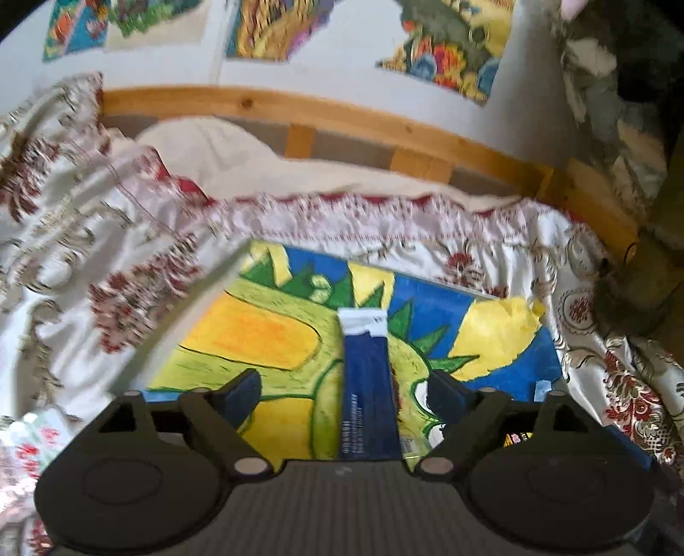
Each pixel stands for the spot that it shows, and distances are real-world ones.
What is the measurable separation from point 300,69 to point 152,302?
478 mm

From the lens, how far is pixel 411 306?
34.3 cm

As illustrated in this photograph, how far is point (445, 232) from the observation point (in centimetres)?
44.6

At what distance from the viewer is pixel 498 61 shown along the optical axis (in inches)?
17.62

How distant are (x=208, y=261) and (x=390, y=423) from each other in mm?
274

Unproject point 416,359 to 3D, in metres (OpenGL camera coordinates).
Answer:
(0.067, -0.058, -0.290)

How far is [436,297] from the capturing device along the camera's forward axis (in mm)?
347

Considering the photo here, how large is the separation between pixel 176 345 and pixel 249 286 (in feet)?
0.369

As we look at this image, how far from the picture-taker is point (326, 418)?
219mm

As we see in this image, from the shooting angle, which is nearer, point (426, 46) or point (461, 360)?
point (461, 360)

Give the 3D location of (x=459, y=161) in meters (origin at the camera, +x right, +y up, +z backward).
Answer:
(0.213, 0.254, -0.527)

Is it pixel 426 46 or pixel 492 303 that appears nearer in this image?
pixel 492 303

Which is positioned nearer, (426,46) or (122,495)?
(122,495)

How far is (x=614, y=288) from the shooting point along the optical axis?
10.23 inches

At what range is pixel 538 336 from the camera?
0.990ft

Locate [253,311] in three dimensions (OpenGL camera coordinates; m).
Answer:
(-0.090, -0.014, -0.300)

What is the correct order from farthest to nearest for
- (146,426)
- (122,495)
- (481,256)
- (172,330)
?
(481,256) → (172,330) → (146,426) → (122,495)

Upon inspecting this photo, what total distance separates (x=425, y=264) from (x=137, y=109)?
584 mm

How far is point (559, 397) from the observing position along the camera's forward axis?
0.080 m

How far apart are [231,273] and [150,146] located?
0.853ft

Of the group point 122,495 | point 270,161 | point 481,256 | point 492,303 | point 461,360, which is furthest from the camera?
point 270,161

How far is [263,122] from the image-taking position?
47.4 cm

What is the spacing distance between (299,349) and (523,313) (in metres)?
0.253
